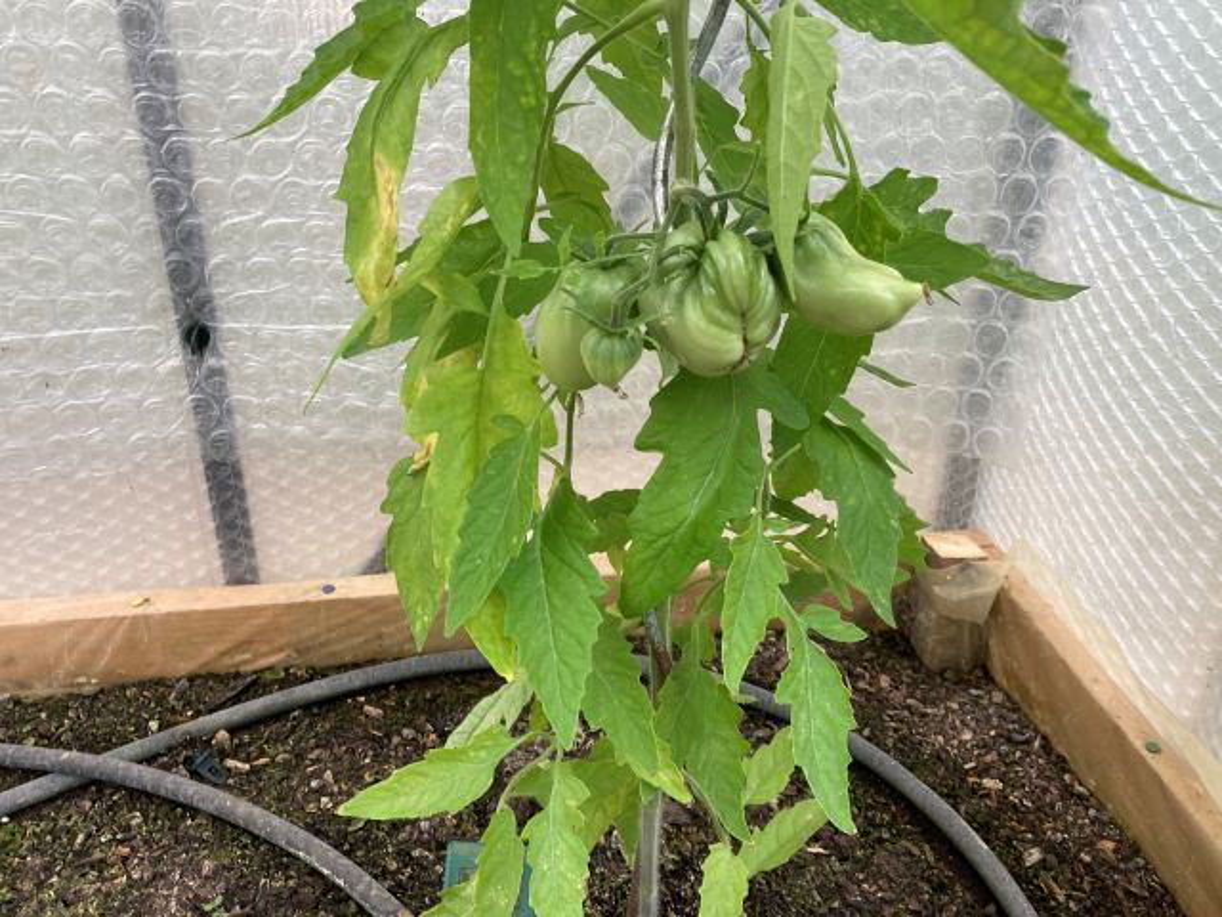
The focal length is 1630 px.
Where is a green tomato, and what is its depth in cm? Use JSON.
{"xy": [713, 302], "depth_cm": 72.4}
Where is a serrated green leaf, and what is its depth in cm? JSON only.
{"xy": [795, 119], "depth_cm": 63.1}
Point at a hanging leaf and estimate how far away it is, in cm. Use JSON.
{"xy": [386, 157], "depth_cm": 81.8}
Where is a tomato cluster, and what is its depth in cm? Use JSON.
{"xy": [711, 304], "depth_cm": 72.5}
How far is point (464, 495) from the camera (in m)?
0.84
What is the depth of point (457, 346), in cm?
92.0
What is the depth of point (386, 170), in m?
0.82
